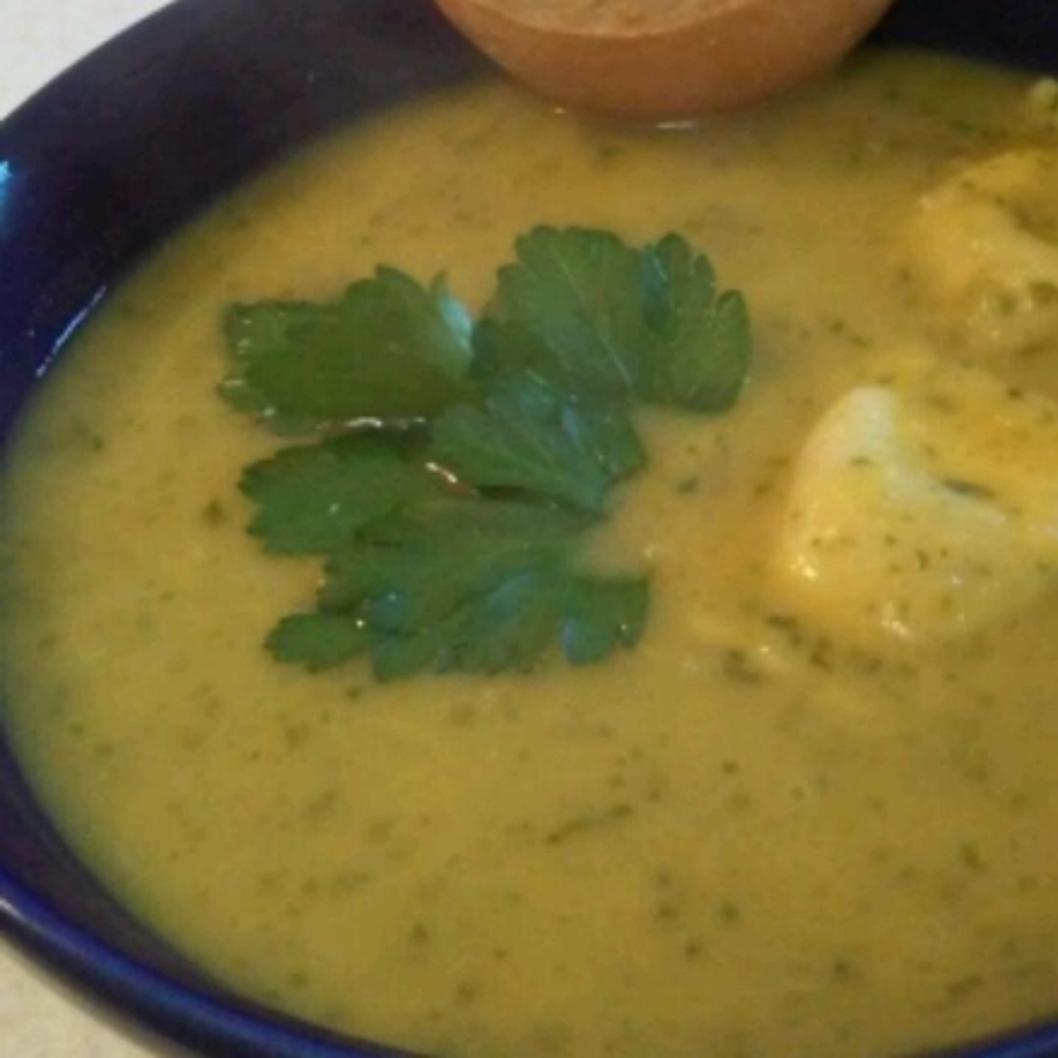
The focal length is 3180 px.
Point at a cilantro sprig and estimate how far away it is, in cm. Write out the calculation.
Location: (473, 449)
Opposite edges: (271, 637), (714, 275)
Span in the image = sqrt((714 - 271)**2 + (637 - 275)**2) = 572 px
Physical span ~ 5.9 cm
Distance from the camera = focal length * physical span / span in the image = 3180 * 5.9 / 572 = 32.8 cm
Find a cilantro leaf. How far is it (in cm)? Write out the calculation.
Location: (353, 355)
Opposite edges: (234, 367), (471, 343)
Span in the image = sqrt((471 - 234)**2 + (367 - 343)**2) = 238 px
Physical span ~ 2.5 cm
Distance from the camera = focal length * physical span / span in the image = 3180 * 2.5 / 238 = 33.4 cm
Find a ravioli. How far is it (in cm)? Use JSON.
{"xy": [955, 504], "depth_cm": 31.6}
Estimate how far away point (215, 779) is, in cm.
31.0
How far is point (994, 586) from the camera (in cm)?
31.3
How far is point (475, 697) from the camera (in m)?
0.312
